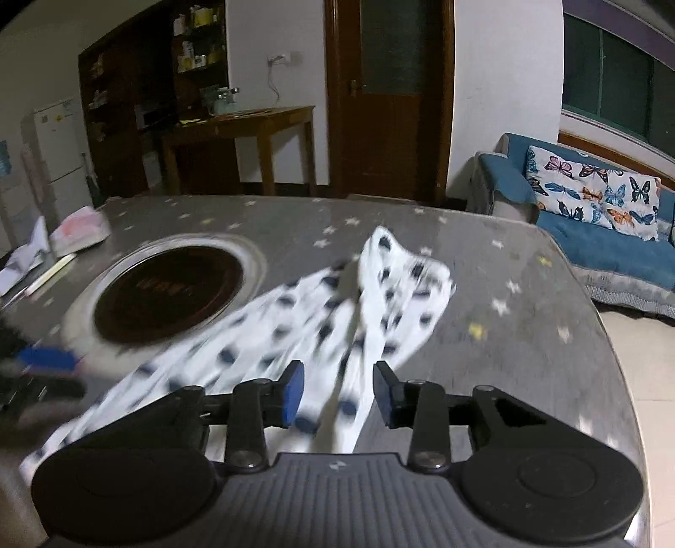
Calculate the distance from pixel <572, 284> to the point located at <320, 320>. I need it in millimeters.
Answer:
~374 millimetres
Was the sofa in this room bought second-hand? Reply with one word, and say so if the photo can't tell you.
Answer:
Unknown
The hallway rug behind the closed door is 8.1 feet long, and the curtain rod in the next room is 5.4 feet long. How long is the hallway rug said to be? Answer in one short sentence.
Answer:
The hallway rug is 8.1 feet long.
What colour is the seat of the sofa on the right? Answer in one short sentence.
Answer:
The sofa's seat is blue.
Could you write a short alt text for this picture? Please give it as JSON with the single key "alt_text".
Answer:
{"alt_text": "A black two-fingered gripper in front of a table with a spotted cloth on it, in a room with a sofa and a wooden door."}
Where along the depth axis is pixel <373, 415>, counting from the camera? I need it in millimeters.
Answer:
~235 millimetres
Next, the distance between pixel <249, 245> and pixel <220, 246>. I need it in millimeters.
Answer:
~53 millimetres
